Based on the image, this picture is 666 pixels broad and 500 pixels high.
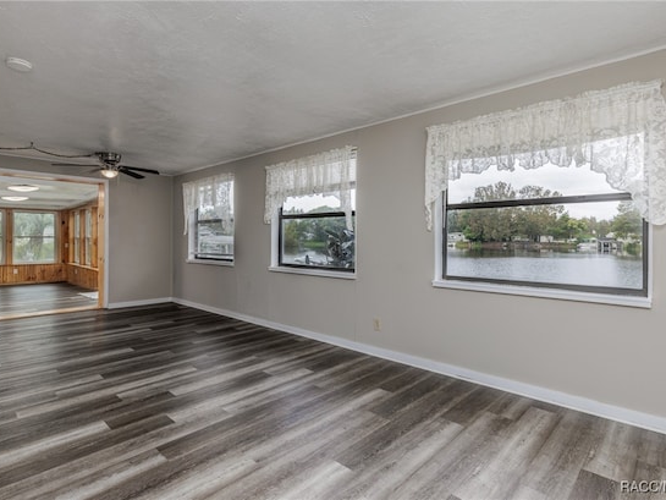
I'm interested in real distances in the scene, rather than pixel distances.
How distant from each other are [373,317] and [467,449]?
6.24 feet

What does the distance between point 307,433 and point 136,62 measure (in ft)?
8.98

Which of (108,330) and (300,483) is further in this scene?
(108,330)

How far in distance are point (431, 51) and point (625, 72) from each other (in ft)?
4.41

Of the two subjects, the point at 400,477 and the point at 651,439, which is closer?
the point at 400,477

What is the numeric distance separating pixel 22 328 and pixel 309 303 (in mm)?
3911

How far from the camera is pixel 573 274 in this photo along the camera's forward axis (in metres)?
3.00

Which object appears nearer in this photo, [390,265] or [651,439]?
[651,439]

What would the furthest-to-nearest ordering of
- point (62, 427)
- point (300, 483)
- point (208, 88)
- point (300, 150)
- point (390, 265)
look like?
point (300, 150) > point (390, 265) > point (208, 88) > point (62, 427) > point (300, 483)

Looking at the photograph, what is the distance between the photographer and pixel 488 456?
2239 millimetres

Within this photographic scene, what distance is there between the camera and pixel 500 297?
326 cm

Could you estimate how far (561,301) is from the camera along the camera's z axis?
9.72 ft

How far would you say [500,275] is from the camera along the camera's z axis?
336cm

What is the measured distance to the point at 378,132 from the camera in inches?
159

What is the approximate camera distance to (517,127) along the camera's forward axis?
122 inches

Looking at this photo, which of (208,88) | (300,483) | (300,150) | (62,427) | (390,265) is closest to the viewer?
(300,483)

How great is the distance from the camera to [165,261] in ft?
23.2

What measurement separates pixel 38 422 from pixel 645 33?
4.55 m

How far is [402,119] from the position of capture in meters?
3.84

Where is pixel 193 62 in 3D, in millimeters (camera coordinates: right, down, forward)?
(-968, -1294, 2612)

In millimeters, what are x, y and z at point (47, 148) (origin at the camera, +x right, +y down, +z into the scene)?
(-3764, -1333, 4865)

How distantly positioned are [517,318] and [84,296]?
27.3 feet

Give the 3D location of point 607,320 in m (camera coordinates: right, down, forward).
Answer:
(1.91, 0.49, 2.78)
